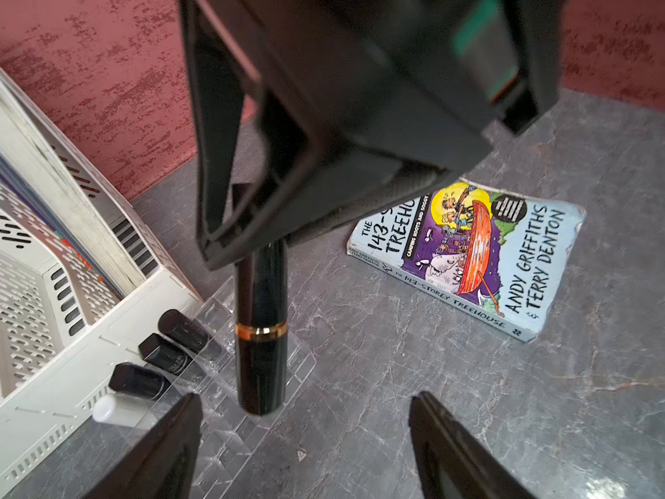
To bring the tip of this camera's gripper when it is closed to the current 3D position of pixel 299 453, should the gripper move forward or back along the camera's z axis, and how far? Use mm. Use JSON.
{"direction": "forward", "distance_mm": 153}

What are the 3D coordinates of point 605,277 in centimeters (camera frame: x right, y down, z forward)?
(26.7, 2.6, 30.5)

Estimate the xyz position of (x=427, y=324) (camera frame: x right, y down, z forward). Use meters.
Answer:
(0.095, 0.072, 0.298)

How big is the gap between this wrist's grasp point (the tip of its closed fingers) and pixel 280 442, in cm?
20.0

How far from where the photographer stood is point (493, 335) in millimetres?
287

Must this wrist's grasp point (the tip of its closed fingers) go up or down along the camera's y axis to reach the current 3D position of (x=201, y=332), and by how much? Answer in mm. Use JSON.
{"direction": "down", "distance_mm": 20}

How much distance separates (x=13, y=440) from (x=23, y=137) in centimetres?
25.4

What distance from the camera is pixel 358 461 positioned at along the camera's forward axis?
24.2 cm

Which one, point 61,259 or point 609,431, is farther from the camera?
point 61,259

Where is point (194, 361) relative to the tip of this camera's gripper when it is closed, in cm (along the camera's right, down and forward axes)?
(-11.5, 4.4, 14.6)

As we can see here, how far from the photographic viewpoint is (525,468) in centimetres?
23.3

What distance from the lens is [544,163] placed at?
39.2cm

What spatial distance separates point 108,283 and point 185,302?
0.096m

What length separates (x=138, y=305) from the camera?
0.851 ft

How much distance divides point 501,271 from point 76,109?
589 mm

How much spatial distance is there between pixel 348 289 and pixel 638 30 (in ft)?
1.750

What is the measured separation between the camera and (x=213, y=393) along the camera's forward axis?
281mm

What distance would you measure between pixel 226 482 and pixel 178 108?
52.5 centimetres

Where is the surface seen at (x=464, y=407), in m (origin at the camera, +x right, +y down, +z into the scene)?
(0.113, 0.129, 0.257)

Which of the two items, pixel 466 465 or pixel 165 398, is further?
pixel 165 398

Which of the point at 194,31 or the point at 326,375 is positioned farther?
the point at 326,375

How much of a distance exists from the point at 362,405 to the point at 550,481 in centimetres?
14.3

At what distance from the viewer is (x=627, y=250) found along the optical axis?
31.7cm

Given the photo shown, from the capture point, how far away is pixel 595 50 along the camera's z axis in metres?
0.473

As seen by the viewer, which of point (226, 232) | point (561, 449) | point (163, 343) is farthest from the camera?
point (561, 449)

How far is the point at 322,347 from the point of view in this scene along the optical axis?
0.972 feet

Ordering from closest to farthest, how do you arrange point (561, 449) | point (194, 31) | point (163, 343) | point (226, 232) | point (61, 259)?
1. point (194, 31)
2. point (226, 232)
3. point (163, 343)
4. point (561, 449)
5. point (61, 259)
